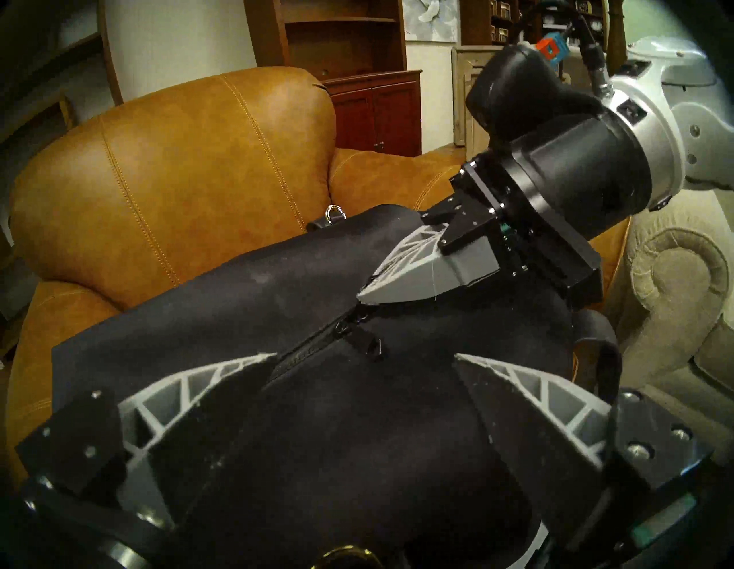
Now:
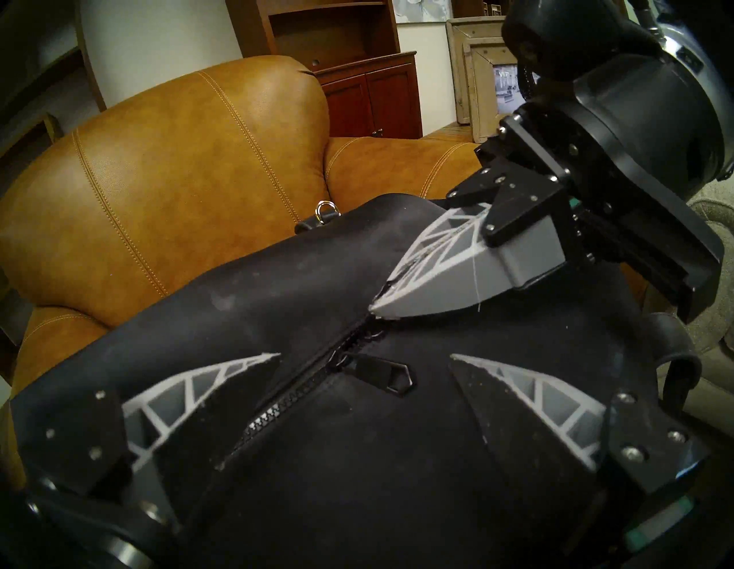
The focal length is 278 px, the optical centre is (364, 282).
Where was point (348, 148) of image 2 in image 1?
[351, 160]
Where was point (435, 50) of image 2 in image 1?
[440, 71]
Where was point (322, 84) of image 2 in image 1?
[331, 95]
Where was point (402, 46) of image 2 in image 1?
[409, 64]
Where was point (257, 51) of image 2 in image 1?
[272, 57]
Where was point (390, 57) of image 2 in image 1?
[396, 74]
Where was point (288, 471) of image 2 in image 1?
[312, 381]
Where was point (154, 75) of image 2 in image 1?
[169, 69]
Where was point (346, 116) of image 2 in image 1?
[351, 126]
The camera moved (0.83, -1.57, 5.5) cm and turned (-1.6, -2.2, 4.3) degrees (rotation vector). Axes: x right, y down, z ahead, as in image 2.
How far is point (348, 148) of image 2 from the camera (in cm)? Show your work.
In image 1: (351, 160)
Lens distortion: small
With the camera's turn undone = (351, 160) rotated by (1.6, 2.2, -4.3) degrees = (352, 152)
Disparity in x = 352 - 348 = 4 px, too small to triangulate
Depth by eye: about 65.0 cm
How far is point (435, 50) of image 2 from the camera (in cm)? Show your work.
In image 1: (440, 71)
Lens distortion: too large to triangulate
Depth by eye: about 209.5 cm
